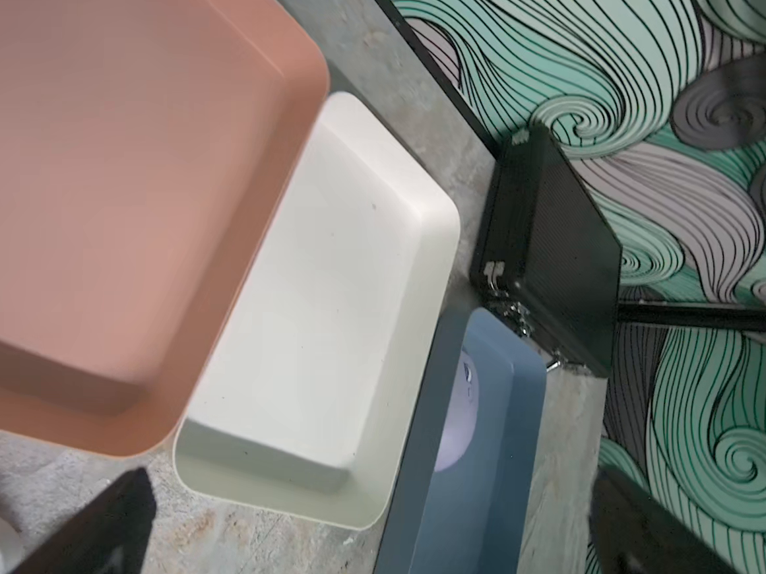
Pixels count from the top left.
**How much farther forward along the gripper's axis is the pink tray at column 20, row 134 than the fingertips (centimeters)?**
Close to 16.5 centimeters.

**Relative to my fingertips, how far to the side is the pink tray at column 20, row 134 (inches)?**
It comes to 7.2 inches to the left.

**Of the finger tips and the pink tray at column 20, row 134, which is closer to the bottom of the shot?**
The finger tips are closer to the bottom edge than the pink tray at column 20, row 134.

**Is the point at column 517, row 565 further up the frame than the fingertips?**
No.

